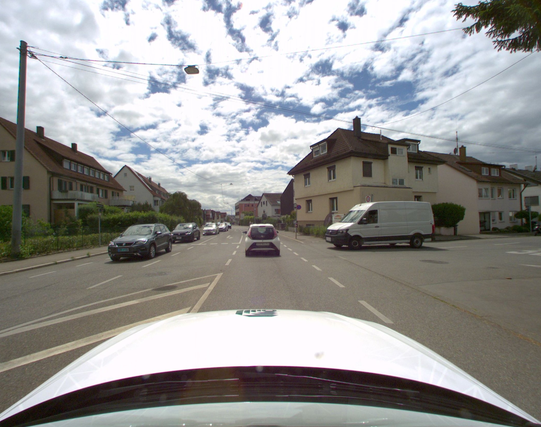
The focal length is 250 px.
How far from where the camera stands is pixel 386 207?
13.9 metres

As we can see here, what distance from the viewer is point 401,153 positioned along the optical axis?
80.3ft

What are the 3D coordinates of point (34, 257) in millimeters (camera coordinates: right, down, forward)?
(-11068, 2050, 10918)

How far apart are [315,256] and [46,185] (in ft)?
93.6

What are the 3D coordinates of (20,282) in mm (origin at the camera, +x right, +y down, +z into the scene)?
(-6769, 1838, 6266)

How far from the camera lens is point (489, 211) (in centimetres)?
2831

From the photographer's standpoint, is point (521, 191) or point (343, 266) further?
point (521, 191)

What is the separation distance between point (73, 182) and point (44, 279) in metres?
28.2

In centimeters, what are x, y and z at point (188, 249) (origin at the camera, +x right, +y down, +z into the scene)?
(-485, 208, 1434)

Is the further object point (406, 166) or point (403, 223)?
point (406, 166)

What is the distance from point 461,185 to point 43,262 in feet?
123

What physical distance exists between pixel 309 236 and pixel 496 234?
20.4 metres

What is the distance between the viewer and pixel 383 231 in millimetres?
13632

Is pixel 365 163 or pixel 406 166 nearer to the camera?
pixel 365 163

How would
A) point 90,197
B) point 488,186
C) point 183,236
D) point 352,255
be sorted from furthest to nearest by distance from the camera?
point 488,186
point 90,197
point 183,236
point 352,255

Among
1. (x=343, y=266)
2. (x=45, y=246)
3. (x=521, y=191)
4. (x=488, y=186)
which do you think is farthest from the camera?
(x=521, y=191)

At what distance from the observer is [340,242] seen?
13229mm

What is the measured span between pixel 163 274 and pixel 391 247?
1215 cm

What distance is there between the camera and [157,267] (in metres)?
8.23

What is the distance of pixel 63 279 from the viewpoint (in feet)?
21.3

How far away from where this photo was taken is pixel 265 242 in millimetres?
10990

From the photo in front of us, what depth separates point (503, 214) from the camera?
3184 cm

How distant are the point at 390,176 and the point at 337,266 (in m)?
17.5
